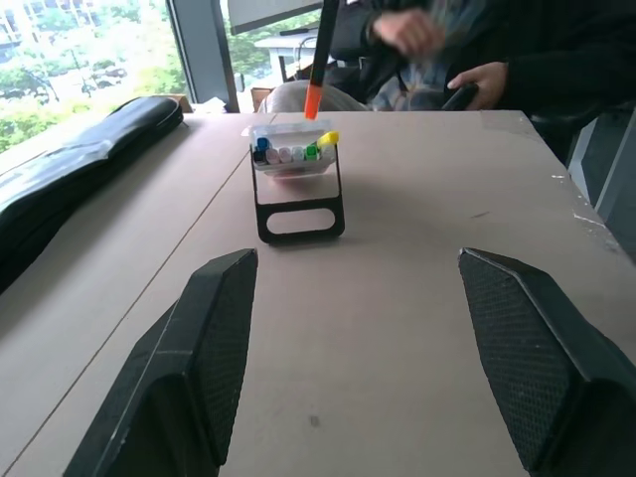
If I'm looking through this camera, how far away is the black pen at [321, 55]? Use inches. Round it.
11 in
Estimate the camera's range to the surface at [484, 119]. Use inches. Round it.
24 in
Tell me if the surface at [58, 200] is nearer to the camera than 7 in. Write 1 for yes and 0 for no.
0
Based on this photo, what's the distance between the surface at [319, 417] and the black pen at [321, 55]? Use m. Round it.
0.25 m
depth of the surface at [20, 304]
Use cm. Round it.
32 cm
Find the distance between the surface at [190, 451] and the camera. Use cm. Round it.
6 cm
